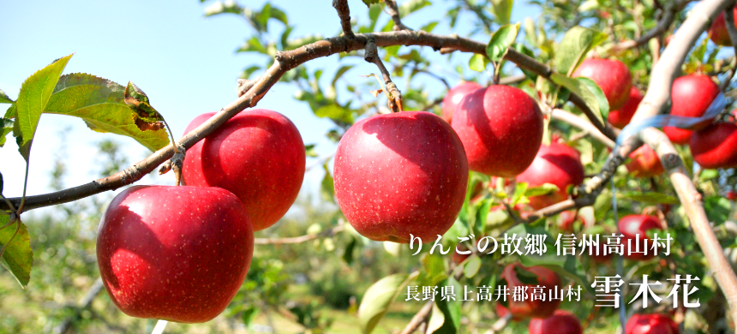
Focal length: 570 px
**Give me the depth of the green leaf at (108, 109). Give it in inches.**
13.1 in

**Quick check: width of the apple stem at (385, 73)? Give it in inches.**
0.3 in

**How wide does the hand have to open to take the red apple at (174, 251)? Give it in inches.**
3.5 in

**If you stretched a string from the green leaf at (108, 109) straight to the red apple at (174, 251), how long would it be? Give it in inches.**
3.6 in

**How long is the apple stem at (385, 73) in actual size? Give it in inches.**
1.8 in

